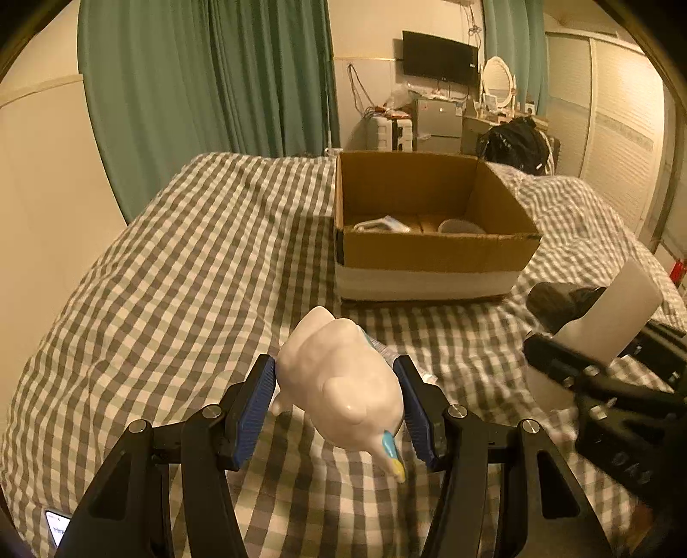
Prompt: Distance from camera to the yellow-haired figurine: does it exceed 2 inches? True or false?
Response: No yellow-haired figurine in view, so I can't say.

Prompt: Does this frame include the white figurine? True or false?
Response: true

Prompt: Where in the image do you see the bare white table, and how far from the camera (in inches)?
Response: I can't find the bare white table in this picture.

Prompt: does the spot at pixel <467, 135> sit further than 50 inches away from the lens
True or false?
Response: true

